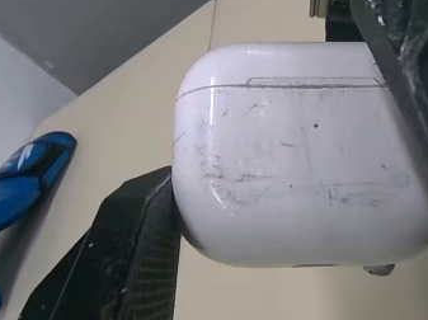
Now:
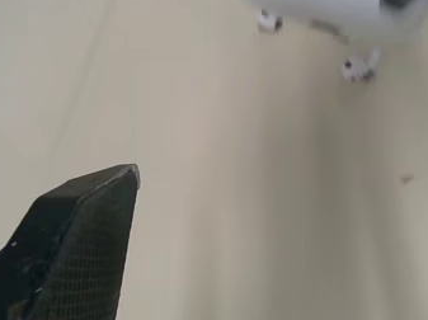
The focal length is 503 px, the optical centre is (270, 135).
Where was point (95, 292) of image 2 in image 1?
on the gripper
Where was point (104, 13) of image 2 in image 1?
hidden
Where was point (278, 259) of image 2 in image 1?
out of view
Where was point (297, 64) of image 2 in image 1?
hidden
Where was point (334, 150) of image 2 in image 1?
out of view
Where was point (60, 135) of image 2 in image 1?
hidden
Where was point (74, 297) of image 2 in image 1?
on the gripper
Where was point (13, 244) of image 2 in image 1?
on the gripper
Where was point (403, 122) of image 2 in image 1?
out of view
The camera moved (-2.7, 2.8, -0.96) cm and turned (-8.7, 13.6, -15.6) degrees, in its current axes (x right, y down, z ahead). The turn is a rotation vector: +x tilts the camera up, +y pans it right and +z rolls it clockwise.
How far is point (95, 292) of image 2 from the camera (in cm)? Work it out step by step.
Match in image 1: it moves with the camera, so can't triangulate
Depth: about 7.6 cm
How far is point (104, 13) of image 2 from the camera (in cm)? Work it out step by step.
Match in image 1: hidden, so can't triangulate
Depth: about 41.9 cm
